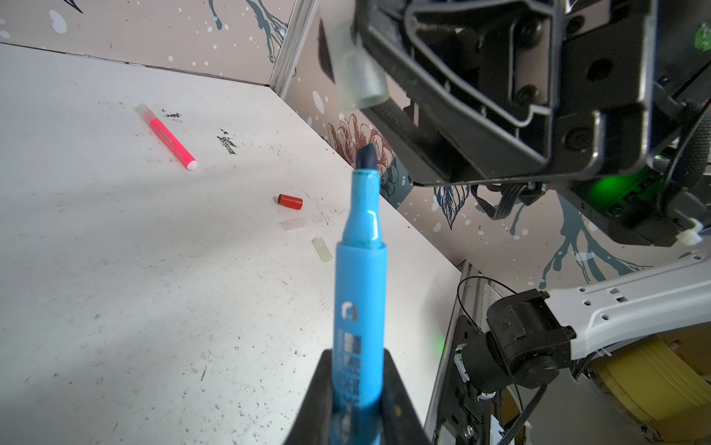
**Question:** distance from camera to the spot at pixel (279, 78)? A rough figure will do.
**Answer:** 76 cm

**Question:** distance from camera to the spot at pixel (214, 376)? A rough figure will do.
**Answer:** 22 cm

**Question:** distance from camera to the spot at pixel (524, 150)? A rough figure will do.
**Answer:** 9 cm

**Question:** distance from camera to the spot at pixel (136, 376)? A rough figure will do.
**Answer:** 19 cm

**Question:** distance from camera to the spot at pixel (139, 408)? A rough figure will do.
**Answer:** 18 cm

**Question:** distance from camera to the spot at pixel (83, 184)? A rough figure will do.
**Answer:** 27 cm

